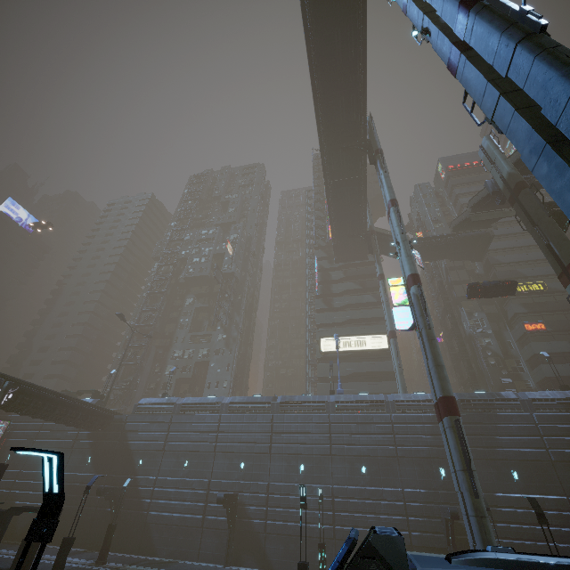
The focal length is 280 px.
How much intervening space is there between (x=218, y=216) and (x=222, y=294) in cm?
2533

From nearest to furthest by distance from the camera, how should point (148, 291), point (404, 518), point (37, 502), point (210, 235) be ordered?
1. point (404, 518)
2. point (37, 502)
3. point (148, 291)
4. point (210, 235)

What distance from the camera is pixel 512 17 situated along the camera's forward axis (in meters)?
7.67

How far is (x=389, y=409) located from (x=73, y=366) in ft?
217

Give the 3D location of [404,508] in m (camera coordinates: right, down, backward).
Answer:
(9.97, 18.57, -23.72)

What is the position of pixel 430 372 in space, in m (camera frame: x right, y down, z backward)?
(9.52, 5.73, -18.62)

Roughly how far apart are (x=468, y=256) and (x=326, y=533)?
44.0 meters

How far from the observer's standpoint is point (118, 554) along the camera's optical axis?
26047 millimetres

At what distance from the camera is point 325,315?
161 feet

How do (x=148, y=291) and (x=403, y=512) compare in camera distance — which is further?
(x=148, y=291)

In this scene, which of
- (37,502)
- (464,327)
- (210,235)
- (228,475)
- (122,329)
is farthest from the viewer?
(122,329)

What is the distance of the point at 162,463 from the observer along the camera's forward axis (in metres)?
30.2

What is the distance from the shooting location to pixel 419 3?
14.3 m

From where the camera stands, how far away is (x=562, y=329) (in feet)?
124

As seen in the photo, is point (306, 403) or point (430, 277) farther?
point (430, 277)

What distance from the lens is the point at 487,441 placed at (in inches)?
985

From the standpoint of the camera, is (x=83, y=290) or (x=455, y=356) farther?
(x=83, y=290)

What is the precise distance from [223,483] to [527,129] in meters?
33.3

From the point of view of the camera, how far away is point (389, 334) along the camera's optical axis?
35.6 m

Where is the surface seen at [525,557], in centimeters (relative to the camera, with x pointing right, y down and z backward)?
(469, 534, -557)

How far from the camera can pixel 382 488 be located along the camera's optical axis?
81.4ft

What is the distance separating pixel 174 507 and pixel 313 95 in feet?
149

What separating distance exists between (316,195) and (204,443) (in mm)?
56747
